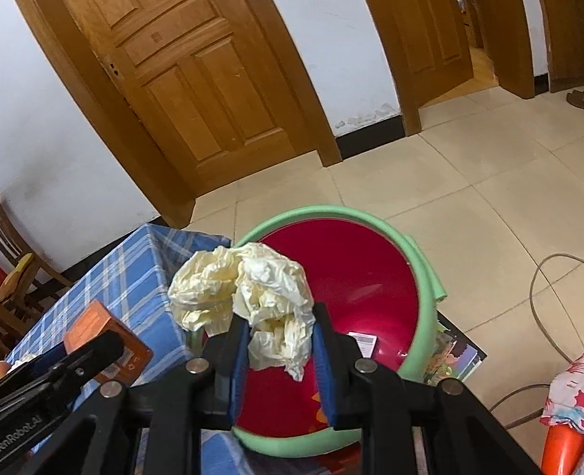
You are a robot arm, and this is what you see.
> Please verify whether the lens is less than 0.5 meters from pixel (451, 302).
nope
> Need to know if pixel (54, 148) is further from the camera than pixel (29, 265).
nope
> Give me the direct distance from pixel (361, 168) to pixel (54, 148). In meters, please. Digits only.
1.55
